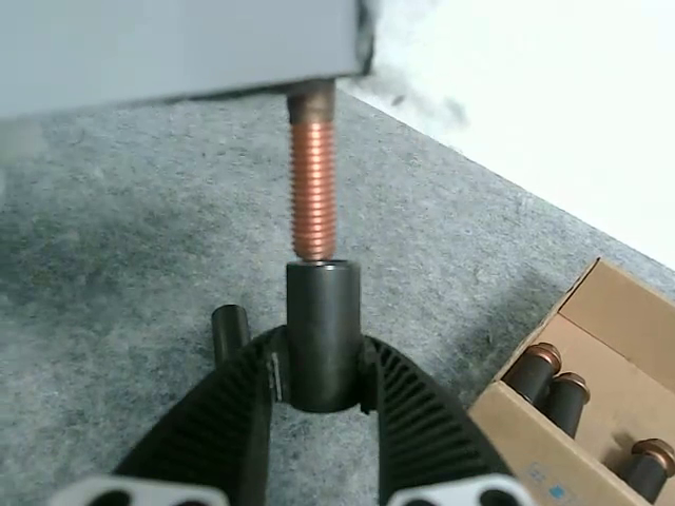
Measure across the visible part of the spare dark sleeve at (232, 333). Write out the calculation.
True span ≈ 1.7 cm
Edges: (212, 336), (249, 332)
Span in pixels = √((249 - 212)² + (336 - 332)²) = 37 px
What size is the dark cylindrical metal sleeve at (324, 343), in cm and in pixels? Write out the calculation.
True span ≈ 3.4 cm
Edges: (322, 261), (326, 413)
Span in pixels = √((326 - 322)² + (413 - 261)²) = 152 px
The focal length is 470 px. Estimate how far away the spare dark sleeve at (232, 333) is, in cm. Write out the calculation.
Depth = focal length · true span / span in pixels = 470 · 1.7 / 37 = 21.6 cm
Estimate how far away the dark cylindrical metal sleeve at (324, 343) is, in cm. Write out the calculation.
Depth = focal length · true span / span in pixels = 470 · 3.4 / 152 = 10.5 cm
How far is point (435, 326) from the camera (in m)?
0.285
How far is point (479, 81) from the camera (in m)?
0.436
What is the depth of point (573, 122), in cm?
40.7
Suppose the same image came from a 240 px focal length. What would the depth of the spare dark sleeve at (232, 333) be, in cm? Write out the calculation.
Depth = focal length · true span / span in pixels = 240 · 1.7 / 37 = 11.0 cm
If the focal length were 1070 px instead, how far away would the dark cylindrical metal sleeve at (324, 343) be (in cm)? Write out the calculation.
Depth = focal length · true span / span in pixels = 1070 · 3.4 / 152 = 23.9 cm
